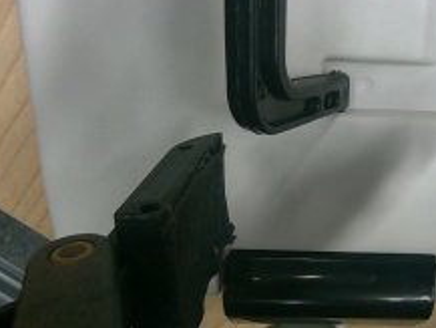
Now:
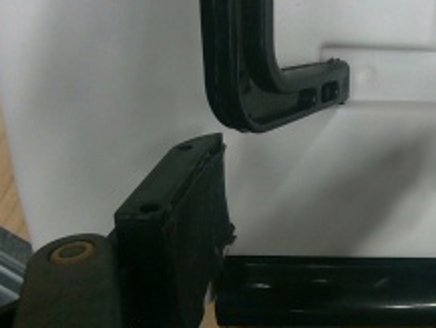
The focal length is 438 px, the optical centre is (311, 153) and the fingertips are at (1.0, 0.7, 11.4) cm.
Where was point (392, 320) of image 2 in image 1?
[385, 312]
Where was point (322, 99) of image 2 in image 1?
[325, 107]
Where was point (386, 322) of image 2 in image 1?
[380, 314]
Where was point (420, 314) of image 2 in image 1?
[412, 307]
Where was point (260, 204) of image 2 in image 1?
[266, 201]
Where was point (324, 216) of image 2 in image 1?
[324, 213]
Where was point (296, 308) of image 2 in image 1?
[297, 300]
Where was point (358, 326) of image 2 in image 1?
[354, 317]
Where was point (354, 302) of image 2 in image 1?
[351, 295]
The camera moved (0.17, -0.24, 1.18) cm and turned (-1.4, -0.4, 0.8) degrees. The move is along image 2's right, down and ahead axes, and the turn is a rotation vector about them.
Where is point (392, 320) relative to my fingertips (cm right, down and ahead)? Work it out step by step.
Match in image 1: (385, 312)
Lens distortion: small
Without the rotation = (385, 312) rotated by (1.4, 0.4, -0.8) degrees = (390, 299)
Disparity in y = 299 − 320 = -21 px
Pixels from centre = 299 − 153 = 146 px
Depth = (focal length × move down − pixels from centre × move ahead) ÷ disparity = (438 × (-0.24) − 146 × 1.18) ÷ (-21) = (-105.12 − 172.28) ÷ (-21) = -277.4 ÷ (-21) = 13.2 cm
Right of the camera = (x − centre x) × depth ÷ focal length = (392 − 311) × 13.2 ÷ 438 = 2.4 cm
Down from the camera = (y − centre y) × depth ÷ focal length = (320 − 153) × 13.2 ÷ 438 = 5.0 cm
From the fingertips = (right, down, depth) − fingertips = (2.4, 5.0, 13.2) − (1.0, 0.7, 11.4) = (1.4, 4.3, 1.8) cm
Between the fingers? no
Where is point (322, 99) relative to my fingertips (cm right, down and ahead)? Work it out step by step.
Match in image 1: (325, 107)
Lens distortion: small
Without the rotation = (325, 107) rotated by (1.4, 0.4, -0.8) degrees = (327, 96)
Disparity in x = 327 − 322 = 5 px, too small to triangulate
Depth by eye ≈ 10.2 cm
Right of the camera = (x − centre x) × depth ÷ focal length = (322 − 311) × 10.2 ÷ 438 = 0.3 cm
Down from the camera = (y − centre y) × depth ÷ focal length = (99 − 153) × 10.2 ÷ 438 = -1.3 cm
From the fingertips = (right, down, depth) − fingertips = (0.3, -1.3, 10.2) − (1.0, 0.7, 11.4) = (-0.7, -2.0, -1.2) cm
Between the fingers? no
